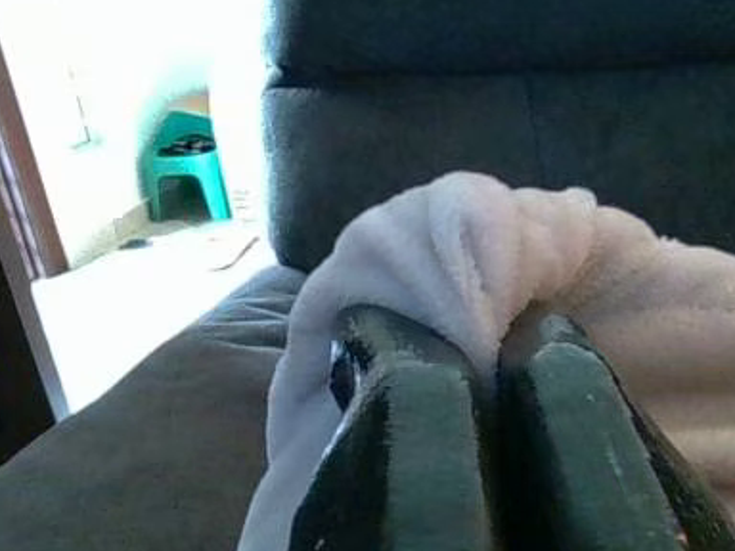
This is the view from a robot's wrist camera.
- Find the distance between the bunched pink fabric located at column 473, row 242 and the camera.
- Close to 3.7 in.
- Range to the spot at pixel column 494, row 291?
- Around 3.5 in.
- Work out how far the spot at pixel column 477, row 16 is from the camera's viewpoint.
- About 25.5 in.
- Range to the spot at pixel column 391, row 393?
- The depth is 2.7 in.
